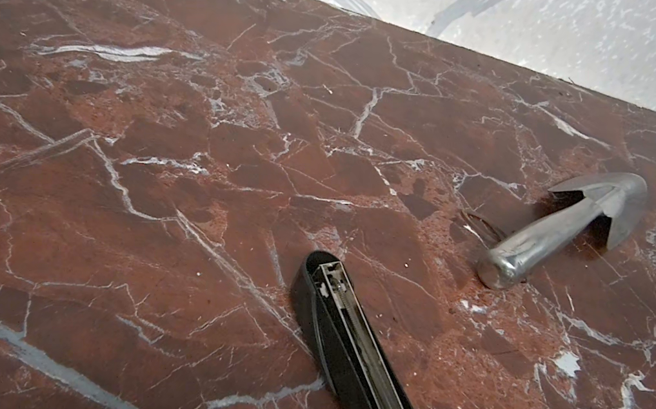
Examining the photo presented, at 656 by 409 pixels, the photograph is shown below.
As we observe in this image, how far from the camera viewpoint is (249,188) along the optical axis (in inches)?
11.21

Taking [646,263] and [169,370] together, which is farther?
[646,263]

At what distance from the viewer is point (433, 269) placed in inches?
12.16

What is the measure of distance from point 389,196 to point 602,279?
0.581 feet

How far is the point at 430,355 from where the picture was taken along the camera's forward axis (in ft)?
0.865

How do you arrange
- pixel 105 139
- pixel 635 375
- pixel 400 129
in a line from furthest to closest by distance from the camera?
1. pixel 400 129
2. pixel 635 375
3. pixel 105 139

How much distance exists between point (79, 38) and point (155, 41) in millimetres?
59

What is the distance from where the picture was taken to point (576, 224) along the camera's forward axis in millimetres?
354

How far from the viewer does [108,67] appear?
0.300 m

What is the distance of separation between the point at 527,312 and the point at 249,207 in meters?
0.198

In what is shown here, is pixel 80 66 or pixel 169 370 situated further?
pixel 80 66

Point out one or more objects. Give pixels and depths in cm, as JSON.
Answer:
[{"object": "metal trowel", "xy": [568, 229], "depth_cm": 34.7}, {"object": "black stapler", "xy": [366, 389], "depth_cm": 20.3}]

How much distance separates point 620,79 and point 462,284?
50.1 centimetres

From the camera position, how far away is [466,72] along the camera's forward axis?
1.696ft

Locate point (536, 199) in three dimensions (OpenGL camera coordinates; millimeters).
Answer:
(171, 3, -411)

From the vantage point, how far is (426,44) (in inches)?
20.70

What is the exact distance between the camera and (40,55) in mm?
280

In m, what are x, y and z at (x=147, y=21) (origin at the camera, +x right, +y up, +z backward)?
(-0.155, 0.146, -0.352)
